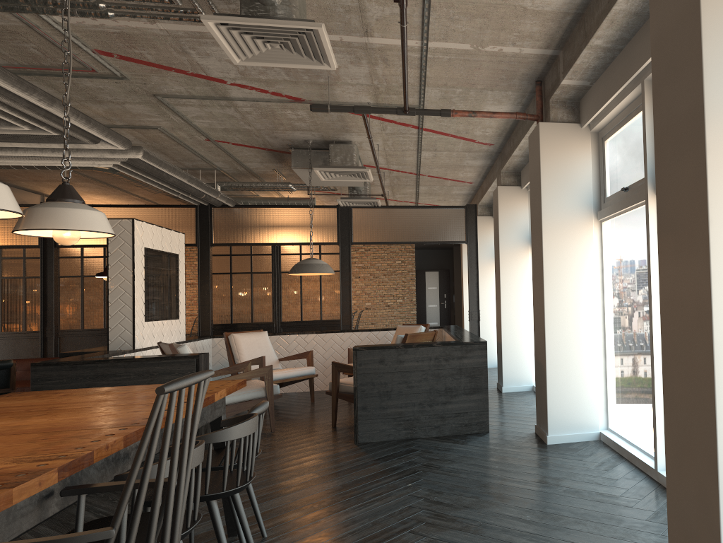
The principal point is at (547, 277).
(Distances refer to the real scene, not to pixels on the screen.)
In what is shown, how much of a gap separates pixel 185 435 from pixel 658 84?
7.08 ft

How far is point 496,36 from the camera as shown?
425 cm

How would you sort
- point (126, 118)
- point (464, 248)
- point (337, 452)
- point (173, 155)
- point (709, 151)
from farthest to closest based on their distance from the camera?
point (464, 248)
point (173, 155)
point (126, 118)
point (337, 452)
point (709, 151)

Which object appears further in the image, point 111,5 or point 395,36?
point 395,36

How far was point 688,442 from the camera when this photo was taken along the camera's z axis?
235 cm

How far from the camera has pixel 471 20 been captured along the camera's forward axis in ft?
13.1

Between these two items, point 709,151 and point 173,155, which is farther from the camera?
point 173,155

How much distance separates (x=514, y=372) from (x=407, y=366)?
2.59 m

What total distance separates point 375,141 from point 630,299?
4.04 metres

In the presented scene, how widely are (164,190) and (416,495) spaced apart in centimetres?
611

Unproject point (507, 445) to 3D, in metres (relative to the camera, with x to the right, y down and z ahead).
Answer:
(-0.33, 1.38, 4.84)

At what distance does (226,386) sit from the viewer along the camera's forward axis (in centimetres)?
311

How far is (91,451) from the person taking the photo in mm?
1759

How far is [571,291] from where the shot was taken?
4921 millimetres

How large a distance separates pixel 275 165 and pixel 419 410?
15.1 ft

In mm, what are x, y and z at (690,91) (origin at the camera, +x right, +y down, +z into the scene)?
(548, -718, 2272)

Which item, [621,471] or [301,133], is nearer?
[621,471]

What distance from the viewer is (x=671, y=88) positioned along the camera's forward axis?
243 centimetres

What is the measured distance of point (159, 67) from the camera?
4.60m

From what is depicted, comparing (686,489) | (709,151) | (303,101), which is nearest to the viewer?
(709,151)

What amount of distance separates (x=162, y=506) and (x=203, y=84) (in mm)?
4426

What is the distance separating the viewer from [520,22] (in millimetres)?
4051

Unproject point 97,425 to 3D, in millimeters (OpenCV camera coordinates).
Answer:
(-1653, 542, 2157)
